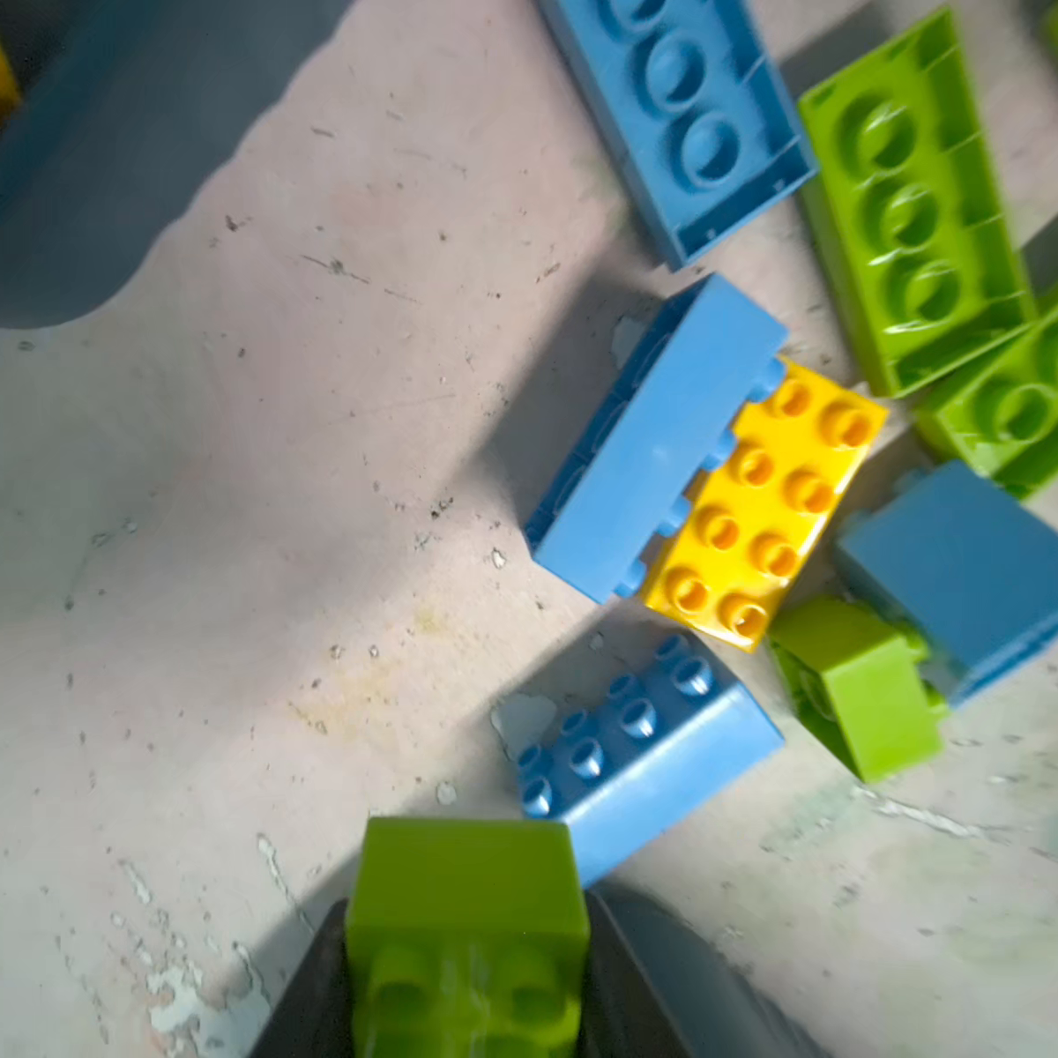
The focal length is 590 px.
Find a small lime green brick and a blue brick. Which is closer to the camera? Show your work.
Small lime green brick: at (468, 920), depth ≈ 7.3 cm
Blue brick: at (674, 71), depth ≈ 12.8 cm
Depths: 7.3 < 12.8
Closer to the camera: small lime green brick
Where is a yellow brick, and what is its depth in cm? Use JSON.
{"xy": [726, 567], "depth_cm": 15.2}
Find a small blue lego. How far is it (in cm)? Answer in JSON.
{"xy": [962, 567], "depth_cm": 13.6}
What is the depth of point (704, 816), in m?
0.181
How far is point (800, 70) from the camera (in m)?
0.133
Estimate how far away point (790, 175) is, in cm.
12.9
